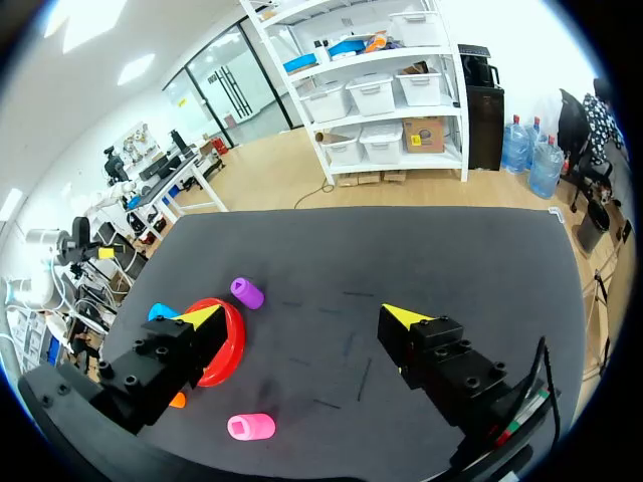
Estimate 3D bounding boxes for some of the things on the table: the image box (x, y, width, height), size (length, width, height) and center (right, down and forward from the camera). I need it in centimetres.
purple cylinder: [230, 277, 34, 32]; [3.3, 3.2, 5.3]; [-11.8, 9.1, 32.9] cm

